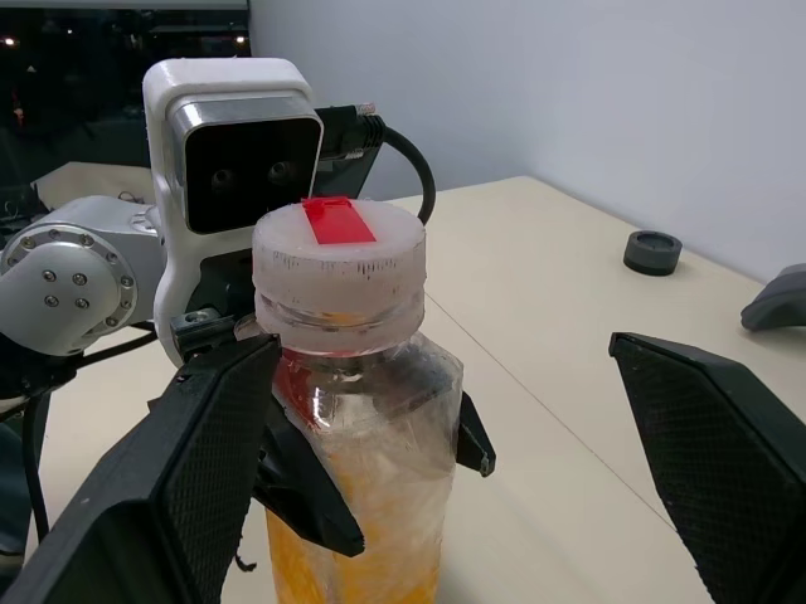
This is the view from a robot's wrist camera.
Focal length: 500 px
**Any idea how wide the white cap seen at column 340, row 263 is, in cm?**
About 4.1 cm

**Distance, the bottle seen at column 345, row 386 to the white cap seen at column 340, row 263, in cm?**
About 3.4 cm

